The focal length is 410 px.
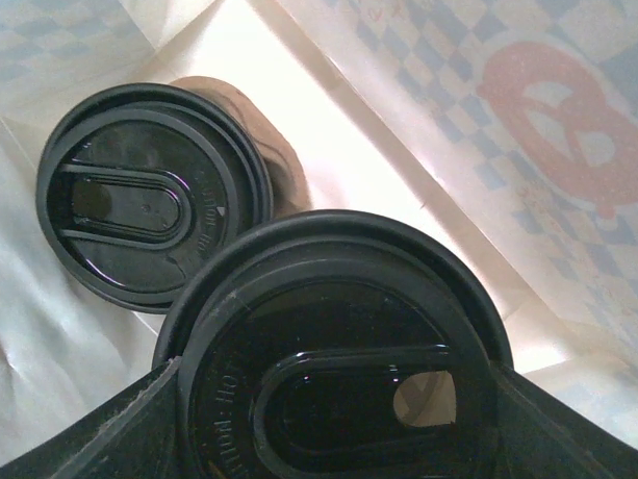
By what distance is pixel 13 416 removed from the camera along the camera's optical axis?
203 millimetres

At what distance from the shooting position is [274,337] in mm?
81

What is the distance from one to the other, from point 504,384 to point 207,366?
5.7cm

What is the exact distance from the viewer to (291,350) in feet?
0.268

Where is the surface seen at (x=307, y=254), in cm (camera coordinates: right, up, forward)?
(-0.2, -0.3, 8.3)

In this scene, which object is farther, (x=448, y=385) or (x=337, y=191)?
(x=337, y=191)

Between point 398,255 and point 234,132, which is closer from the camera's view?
point 398,255

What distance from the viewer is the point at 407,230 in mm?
94

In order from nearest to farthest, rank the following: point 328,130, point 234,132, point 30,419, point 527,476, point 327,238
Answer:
point 527,476
point 327,238
point 234,132
point 30,419
point 328,130

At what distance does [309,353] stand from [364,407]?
17 mm

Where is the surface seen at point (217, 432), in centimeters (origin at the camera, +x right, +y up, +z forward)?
(-2.0, -3.8, 8.0)

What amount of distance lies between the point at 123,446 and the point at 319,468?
39mm

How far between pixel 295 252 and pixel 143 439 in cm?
4.4

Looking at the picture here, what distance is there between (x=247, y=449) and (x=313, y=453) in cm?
1.4

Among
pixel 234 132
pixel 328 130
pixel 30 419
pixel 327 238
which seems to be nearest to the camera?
pixel 327 238

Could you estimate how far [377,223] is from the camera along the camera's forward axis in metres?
0.093

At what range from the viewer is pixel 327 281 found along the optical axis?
8.0 centimetres

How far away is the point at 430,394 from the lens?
0.084 m

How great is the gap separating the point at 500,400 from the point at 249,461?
2.01 inches

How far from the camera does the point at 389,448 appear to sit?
8.4 centimetres

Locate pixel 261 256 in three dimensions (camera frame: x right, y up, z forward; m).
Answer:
(-0.013, -0.004, 0.089)

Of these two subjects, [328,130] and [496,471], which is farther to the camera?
[328,130]

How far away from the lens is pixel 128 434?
66 millimetres
